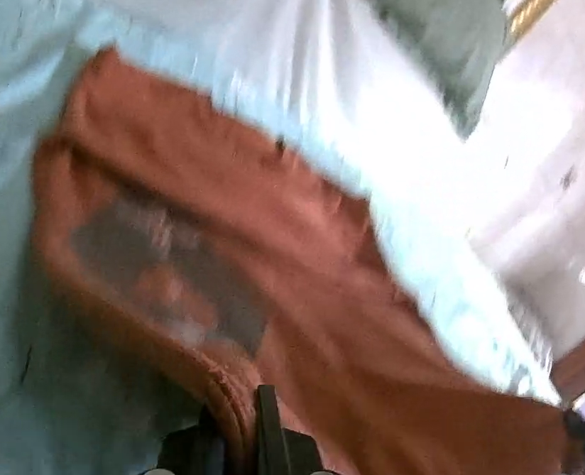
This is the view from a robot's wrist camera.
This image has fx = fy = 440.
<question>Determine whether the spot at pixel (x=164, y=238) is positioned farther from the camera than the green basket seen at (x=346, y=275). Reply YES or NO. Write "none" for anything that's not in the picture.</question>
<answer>none</answer>
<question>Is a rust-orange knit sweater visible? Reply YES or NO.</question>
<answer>YES</answer>
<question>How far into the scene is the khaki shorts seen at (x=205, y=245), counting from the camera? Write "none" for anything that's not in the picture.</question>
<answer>none</answer>
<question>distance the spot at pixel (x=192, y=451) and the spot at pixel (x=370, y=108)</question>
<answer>0.844 metres</answer>
